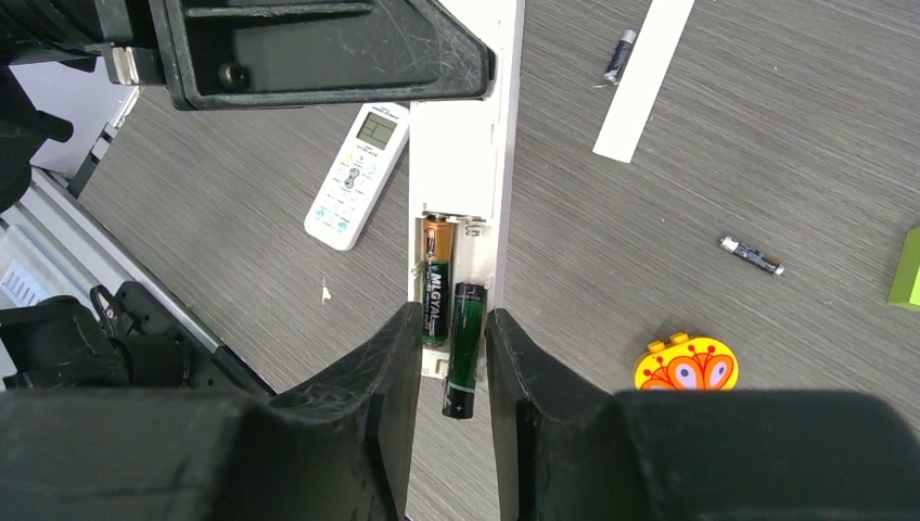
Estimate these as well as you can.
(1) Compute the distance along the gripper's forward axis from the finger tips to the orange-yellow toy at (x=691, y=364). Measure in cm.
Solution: around 5.8 centimetres
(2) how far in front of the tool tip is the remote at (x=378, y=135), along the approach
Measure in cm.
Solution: around 24.9 centimetres
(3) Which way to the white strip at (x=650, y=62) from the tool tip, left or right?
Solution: right
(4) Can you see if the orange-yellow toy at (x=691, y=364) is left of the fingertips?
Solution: no
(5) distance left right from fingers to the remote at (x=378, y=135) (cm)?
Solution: left by 6.9 centimetres
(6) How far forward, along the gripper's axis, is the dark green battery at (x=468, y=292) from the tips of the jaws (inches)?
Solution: around 0.2 inches
